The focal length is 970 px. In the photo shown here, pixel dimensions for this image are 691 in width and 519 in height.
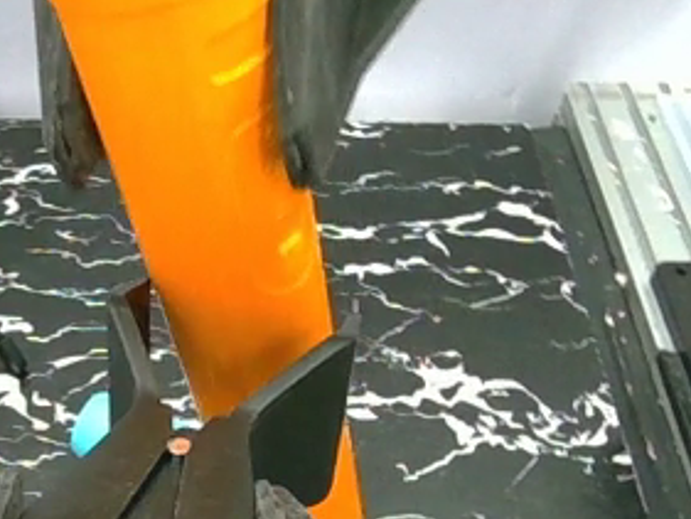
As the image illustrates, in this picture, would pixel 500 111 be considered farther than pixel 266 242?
Yes

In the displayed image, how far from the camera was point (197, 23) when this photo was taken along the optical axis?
14.3 cm

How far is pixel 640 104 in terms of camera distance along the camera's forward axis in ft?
2.556

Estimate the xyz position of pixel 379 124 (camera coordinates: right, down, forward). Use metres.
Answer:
(0.022, -0.096, 0.734)

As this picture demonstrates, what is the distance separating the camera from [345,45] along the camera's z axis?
0.169 meters

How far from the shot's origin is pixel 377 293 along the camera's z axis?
1.998ft

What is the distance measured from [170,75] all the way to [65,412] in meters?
0.405

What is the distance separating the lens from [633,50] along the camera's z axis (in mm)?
770

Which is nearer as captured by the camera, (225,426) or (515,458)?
(225,426)

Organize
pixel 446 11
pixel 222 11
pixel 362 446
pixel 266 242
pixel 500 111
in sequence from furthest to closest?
pixel 500 111 > pixel 446 11 > pixel 362 446 > pixel 266 242 > pixel 222 11

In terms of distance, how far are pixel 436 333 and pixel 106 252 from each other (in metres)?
0.211

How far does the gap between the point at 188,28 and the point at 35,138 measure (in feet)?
1.906

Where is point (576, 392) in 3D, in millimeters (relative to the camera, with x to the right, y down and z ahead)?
(127, 76, 570)

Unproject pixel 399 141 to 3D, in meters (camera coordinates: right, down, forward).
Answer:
(0.035, -0.082, 0.721)

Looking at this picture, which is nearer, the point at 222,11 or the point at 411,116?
the point at 222,11

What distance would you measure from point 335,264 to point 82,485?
0.491 m

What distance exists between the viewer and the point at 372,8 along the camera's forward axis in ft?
0.599

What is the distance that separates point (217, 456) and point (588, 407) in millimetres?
446

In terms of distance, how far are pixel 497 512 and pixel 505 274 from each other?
177 mm

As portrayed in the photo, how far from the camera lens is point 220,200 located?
162 mm

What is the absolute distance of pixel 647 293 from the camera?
63.8 cm

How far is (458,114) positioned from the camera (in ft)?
2.535

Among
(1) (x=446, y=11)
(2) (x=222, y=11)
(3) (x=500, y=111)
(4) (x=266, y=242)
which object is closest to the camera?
(2) (x=222, y=11)
